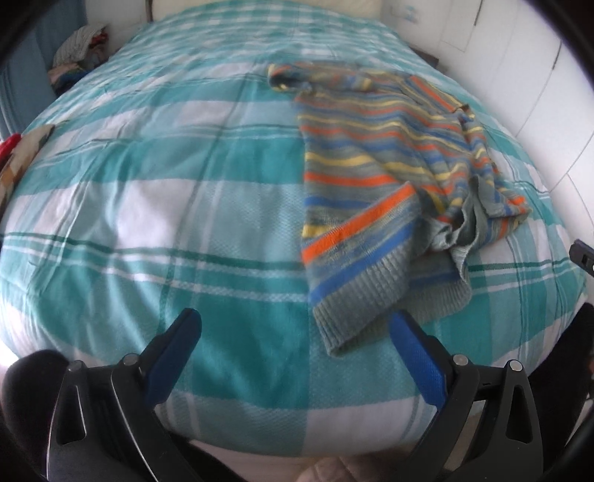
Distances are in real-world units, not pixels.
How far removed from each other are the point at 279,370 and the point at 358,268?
7.8 centimetres

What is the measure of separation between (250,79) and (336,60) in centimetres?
23.4

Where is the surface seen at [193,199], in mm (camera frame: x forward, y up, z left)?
(179, 38, 85)

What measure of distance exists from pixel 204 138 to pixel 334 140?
0.471 ft

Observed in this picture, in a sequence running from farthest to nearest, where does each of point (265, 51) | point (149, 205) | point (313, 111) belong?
point (265, 51)
point (313, 111)
point (149, 205)

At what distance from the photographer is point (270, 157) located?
0.690ft

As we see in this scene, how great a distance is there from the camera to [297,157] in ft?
0.69

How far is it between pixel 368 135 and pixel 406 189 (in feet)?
0.40

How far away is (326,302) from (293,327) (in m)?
0.03

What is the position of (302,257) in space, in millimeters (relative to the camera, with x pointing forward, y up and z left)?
(160, -9, -6)

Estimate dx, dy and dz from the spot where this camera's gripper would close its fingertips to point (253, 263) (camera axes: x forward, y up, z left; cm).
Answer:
(2.5, 2.2, 2.7)

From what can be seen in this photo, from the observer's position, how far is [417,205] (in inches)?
5.72

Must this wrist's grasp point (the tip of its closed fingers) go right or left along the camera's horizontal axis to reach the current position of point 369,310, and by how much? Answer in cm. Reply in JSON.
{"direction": "right", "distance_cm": 4.5}

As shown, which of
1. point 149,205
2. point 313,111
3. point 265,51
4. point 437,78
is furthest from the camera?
point 437,78

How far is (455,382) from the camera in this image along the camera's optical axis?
5.1 centimetres

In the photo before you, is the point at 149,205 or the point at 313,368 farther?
the point at 149,205

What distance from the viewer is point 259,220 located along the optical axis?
17.4 centimetres

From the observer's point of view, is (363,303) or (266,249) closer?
(363,303)

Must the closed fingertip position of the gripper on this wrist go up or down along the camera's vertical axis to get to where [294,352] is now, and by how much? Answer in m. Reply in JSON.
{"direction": "down", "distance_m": 0.030}

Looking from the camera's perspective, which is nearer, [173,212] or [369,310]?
[369,310]

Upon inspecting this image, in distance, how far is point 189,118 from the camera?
243 millimetres

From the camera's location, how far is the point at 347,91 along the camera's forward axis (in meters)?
0.30

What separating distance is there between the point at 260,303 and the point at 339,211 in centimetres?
9.3

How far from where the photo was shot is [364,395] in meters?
0.12

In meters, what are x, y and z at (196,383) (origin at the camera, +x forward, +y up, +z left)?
(0.111, -0.084, 0.059)

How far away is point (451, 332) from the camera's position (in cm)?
13.7

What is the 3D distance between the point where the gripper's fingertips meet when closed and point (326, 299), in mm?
19
